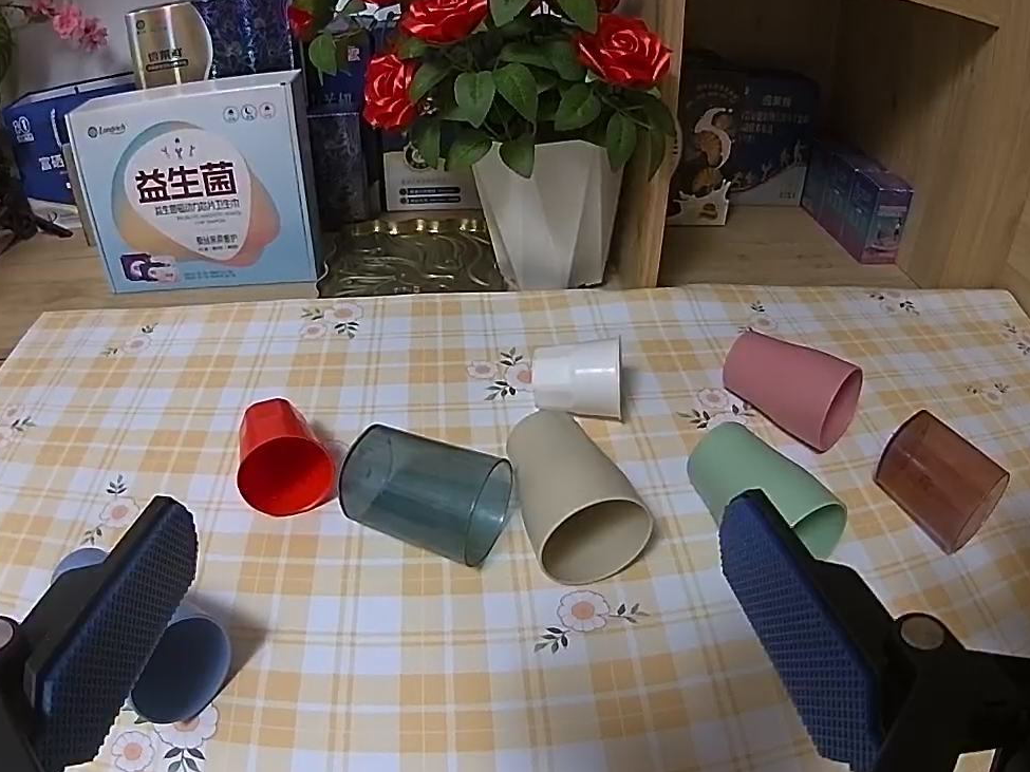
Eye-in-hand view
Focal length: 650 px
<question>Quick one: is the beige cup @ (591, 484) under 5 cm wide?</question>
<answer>No.</answer>
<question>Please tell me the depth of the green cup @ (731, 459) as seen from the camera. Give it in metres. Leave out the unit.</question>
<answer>0.383</answer>
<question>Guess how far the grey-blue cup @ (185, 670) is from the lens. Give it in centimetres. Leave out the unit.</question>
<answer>30.8</answer>
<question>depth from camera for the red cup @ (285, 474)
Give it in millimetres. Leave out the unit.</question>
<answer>441</answer>
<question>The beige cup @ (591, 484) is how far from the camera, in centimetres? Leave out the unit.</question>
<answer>35.3</answer>
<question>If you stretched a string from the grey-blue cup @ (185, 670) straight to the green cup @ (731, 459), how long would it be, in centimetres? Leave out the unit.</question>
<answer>35.7</answer>
